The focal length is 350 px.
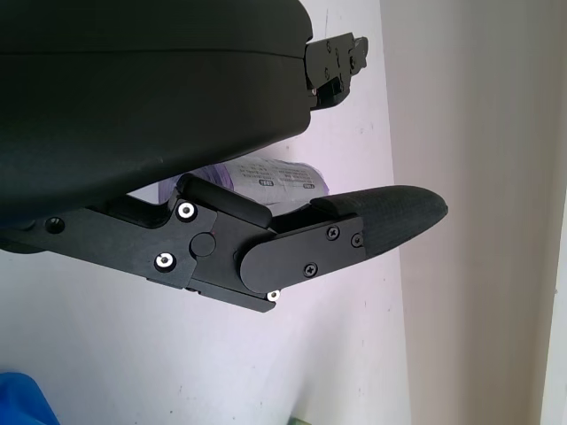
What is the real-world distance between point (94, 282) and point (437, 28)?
0.44 metres

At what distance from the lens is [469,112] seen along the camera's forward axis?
42.2 centimetres

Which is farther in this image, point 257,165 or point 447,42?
point 447,42

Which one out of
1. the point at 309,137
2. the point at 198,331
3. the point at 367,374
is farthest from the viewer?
the point at 367,374

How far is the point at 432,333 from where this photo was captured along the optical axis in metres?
0.55

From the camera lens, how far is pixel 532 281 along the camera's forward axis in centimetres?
46.6

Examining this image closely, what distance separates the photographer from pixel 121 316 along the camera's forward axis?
6.57 inches

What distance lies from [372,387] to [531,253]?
0.27m

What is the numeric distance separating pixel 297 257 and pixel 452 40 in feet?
1.40

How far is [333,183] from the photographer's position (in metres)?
0.34

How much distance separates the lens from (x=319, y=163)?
314mm

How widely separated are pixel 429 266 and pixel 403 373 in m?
0.16

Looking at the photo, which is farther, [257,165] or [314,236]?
[257,165]

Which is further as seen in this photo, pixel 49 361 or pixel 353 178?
pixel 353 178

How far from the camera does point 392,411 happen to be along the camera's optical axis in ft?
1.59

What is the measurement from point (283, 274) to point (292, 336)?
216mm

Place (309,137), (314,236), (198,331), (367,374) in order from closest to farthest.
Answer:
(314,236) < (198,331) < (309,137) < (367,374)

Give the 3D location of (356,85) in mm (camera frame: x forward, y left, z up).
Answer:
(370, -79, 132)

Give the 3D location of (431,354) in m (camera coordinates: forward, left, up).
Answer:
(0.570, -0.245, -0.240)

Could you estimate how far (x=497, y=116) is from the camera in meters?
0.41

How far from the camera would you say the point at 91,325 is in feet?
0.51

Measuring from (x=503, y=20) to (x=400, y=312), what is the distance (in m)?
0.38

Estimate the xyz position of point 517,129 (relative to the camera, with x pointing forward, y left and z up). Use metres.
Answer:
(0.410, -0.280, 0.095)
